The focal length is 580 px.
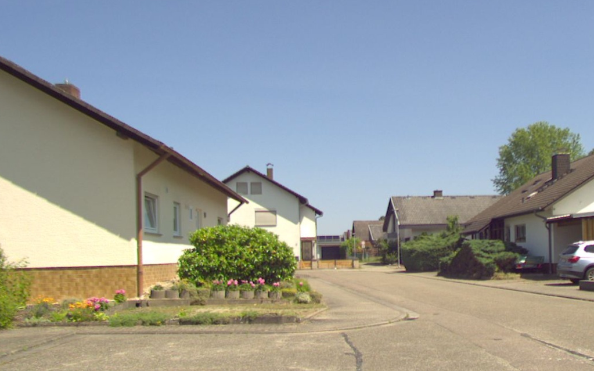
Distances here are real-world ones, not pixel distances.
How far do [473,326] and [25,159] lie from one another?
12208 mm

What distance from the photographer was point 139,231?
15964 mm

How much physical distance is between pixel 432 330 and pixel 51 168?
10.9 metres

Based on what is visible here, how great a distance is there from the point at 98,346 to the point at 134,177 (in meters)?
6.78

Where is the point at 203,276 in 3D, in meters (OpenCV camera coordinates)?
(-2.56, 2.48, 16.41)

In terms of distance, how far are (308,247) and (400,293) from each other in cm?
3866

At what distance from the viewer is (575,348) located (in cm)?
828

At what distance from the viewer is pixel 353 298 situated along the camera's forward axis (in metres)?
19.9

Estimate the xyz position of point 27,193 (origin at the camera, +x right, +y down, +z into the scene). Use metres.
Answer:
(-6.96, 0.26, 16.13)

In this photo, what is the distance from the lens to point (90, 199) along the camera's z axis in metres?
16.0

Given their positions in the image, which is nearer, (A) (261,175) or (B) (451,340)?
(B) (451,340)

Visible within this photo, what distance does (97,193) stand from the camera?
16.1 meters

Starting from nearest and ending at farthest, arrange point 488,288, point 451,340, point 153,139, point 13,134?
point 451,340
point 153,139
point 13,134
point 488,288

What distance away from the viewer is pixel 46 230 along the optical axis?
16004mm

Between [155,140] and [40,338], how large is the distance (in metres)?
5.84

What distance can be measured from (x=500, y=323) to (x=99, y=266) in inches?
407

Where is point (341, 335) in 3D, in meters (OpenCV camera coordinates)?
(0.85, 2.76, 10.77)

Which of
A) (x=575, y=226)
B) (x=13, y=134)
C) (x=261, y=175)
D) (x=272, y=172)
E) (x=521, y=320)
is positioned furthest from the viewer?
(x=272, y=172)

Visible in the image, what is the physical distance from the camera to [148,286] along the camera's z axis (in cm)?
1684

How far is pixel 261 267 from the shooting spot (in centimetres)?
1673

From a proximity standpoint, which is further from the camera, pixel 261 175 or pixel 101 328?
pixel 261 175

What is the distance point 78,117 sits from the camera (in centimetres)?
1626
